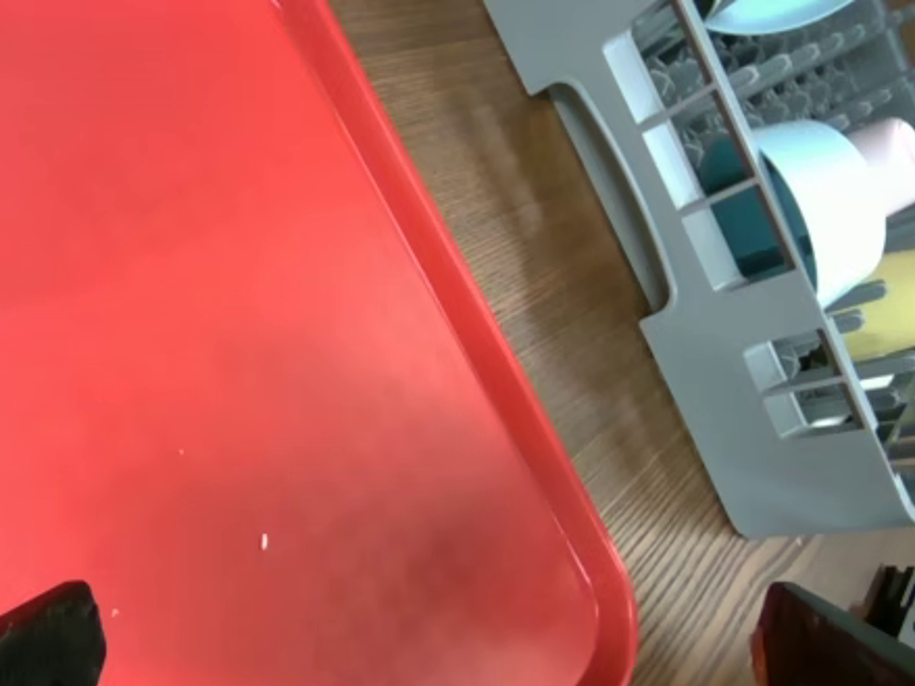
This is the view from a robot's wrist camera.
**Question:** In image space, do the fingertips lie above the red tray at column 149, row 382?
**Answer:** no

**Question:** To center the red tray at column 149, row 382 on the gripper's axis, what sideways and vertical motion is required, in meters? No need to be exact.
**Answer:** left: 0.10, then down: 0.04

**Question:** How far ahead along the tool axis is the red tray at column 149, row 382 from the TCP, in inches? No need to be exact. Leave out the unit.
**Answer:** 6

